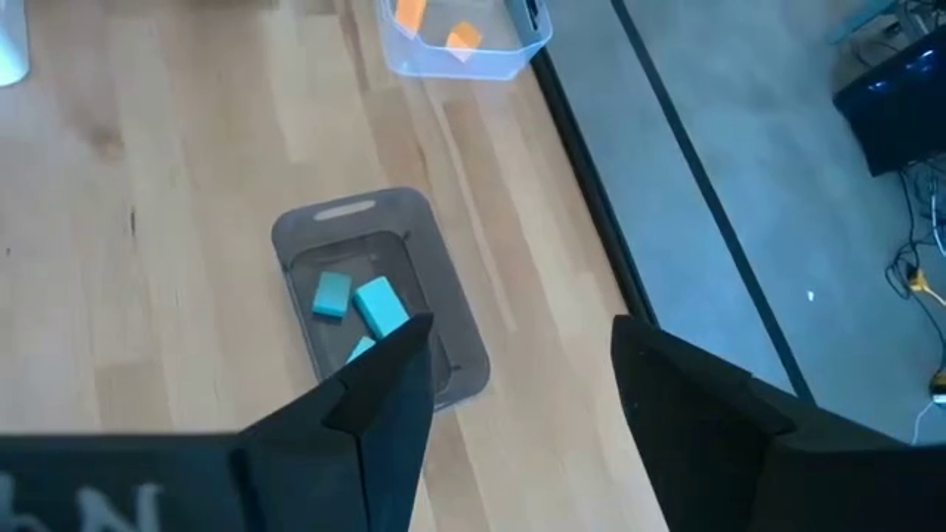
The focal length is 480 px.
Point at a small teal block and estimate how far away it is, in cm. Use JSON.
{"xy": [379, 305], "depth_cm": 45.0}
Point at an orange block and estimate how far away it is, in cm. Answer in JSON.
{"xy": [464, 39], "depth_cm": 59.6}
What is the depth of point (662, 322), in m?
1.67
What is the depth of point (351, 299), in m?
0.48
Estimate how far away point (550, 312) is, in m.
0.55
